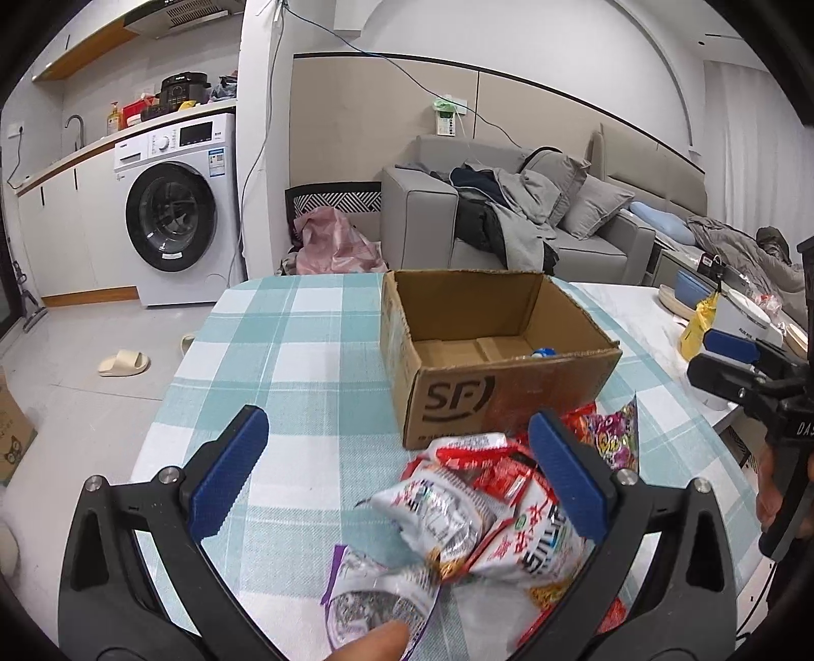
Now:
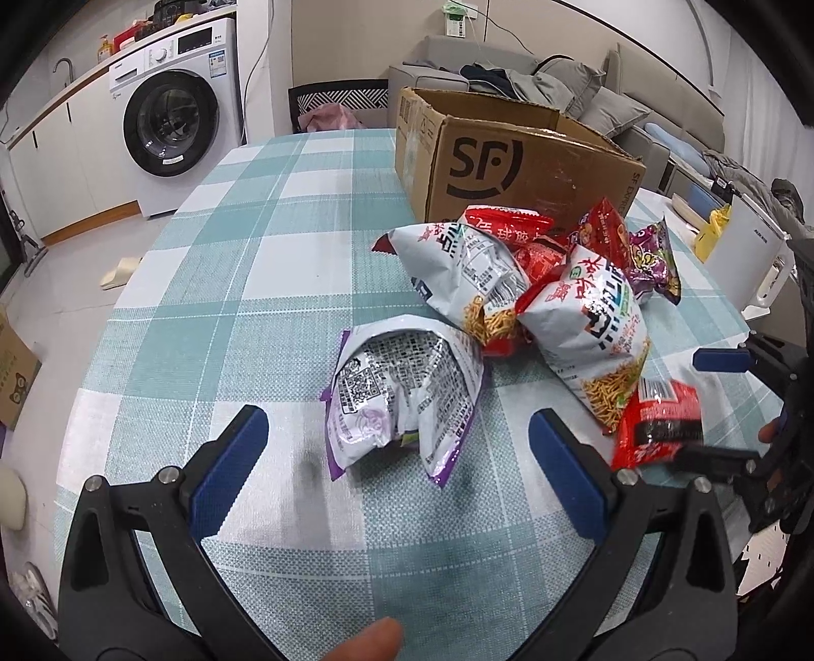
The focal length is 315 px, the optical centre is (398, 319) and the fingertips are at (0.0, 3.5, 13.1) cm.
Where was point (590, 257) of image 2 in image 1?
[538, 501]
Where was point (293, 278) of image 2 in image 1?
[291, 488]
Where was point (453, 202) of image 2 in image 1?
[428, 427]
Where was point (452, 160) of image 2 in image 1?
[427, 399]
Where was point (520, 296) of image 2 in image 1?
[470, 549]
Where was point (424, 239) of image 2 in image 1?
[395, 505]
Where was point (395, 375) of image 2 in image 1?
[372, 605]
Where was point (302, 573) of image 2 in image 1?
out of view
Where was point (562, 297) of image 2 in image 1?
[501, 555]
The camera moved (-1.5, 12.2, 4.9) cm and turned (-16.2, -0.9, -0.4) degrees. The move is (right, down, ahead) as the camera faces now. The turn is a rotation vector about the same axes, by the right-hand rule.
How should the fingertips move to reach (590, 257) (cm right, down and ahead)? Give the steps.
Match in image 1: (538, 501)
Lens distortion: too large to triangulate
Depth ~ 17.1 cm
Right of the camera ~ 12.2 cm
Down from the camera ~ -4.0 cm
From the fingertips = (right, down, depth) - fingertips = (12.2, -4.0, 17.1) - (0.0, 3.5, 13.1) = (12.2, -7.5, 4.0) cm
Between the fingers? no
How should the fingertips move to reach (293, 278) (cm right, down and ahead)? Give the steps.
Match in image 1: (291, 488)
Lens distortion: too large to triangulate
Depth ~ 25.6 cm
Right of the camera ~ -8.9 cm
Down from the camera ~ -3.4 cm
From the fingertips = (right, down, depth) - fingertips = (-8.9, -3.4, 25.6) - (0.0, 3.5, 13.1) = (-8.9, -6.9, 12.5) cm
Between the fingers? no
